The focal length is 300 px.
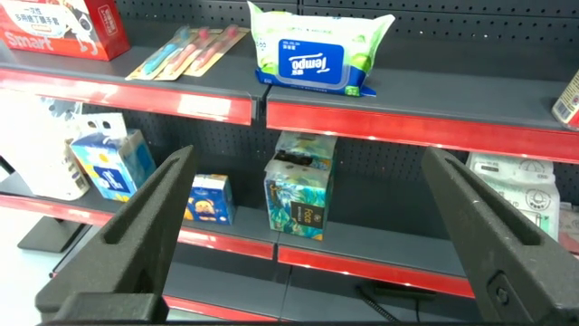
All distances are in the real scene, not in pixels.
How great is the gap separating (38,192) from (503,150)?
107.0cm

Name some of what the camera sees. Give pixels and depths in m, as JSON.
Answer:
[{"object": "patterned tissue box", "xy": [300, 185], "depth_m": 0.603}, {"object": "small blue box", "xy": [210, 199], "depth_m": 0.680}]

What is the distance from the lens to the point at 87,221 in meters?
0.790

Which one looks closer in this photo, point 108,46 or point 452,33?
point 108,46

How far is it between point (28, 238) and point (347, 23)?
1628 millimetres

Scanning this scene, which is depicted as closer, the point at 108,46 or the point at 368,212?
the point at 108,46

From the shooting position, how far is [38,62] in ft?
1.735

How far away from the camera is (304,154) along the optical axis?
0.666m

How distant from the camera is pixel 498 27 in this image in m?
0.583

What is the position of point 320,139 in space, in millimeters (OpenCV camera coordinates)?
(65, -71, 710)

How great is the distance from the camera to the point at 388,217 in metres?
0.787

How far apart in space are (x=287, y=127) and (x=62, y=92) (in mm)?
396

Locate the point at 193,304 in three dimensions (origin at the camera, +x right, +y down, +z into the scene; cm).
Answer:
(-32.4, 43.8, 96.8)

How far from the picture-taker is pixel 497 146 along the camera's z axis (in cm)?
40.6

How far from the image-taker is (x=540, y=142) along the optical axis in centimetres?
39.5

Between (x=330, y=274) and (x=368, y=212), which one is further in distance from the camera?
(x=330, y=274)

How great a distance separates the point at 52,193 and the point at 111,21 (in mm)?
546

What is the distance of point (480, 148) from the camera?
0.410m
